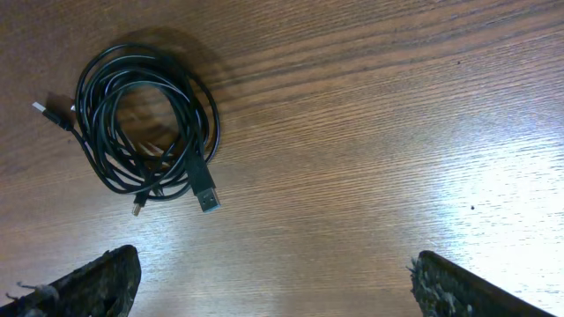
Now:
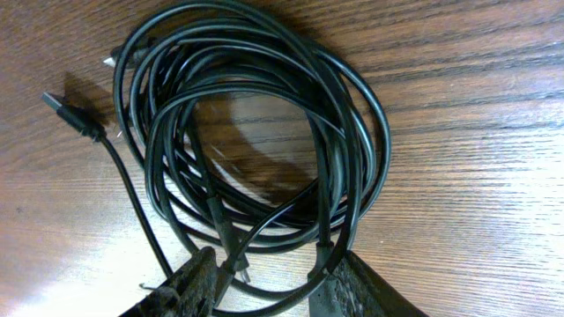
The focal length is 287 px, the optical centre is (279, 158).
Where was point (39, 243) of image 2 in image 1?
[1, 248]
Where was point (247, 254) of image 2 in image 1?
[170, 207]
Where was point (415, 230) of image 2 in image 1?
[253, 164]
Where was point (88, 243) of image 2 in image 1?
[51, 233]
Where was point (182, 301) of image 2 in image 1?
on the gripper
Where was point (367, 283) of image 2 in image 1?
on the gripper
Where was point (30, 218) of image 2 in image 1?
out of view
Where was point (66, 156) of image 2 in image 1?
[44, 156]
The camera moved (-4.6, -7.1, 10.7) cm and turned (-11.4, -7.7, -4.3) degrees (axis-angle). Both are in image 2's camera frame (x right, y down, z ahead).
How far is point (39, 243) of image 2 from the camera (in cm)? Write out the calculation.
Match in image 1: (1, 248)
Lens distortion: small
With the camera's turn undone = (1, 248) rotated by (11.4, 7.7, 4.3) degrees = (72, 165)
Shift in y = 165 - 243 = -78 px
Pixels from centre = 165 - 158 = 7 px
Depth = (focal length × move down - pixels from centre × move ahead) / shift = (287 × (-7.1) - 7 × 10.7) / (-78) = (-2037.7 - 74.9) / (-78) = -2112.6 / (-78) = 27.1 cm
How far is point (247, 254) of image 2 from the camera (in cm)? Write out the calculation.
Match in image 1: (170, 207)
Lens distortion: small
With the camera's turn undone = (170, 207) rotated by (11.4, 7.7, 4.3) degrees = (212, 142)
Shift in y = 142 - 254 = -112 px
Pixels from centre = 142 - 158 = -16 px
Depth = (focal length × move down - pixels from centre × move ahead) / shift = (287 × (-7.1) - (-16) × 10.7) / (-112) = (-2037.7 - (-171.2)) / (-112) = -1866.5 / (-112) = 16.7 cm
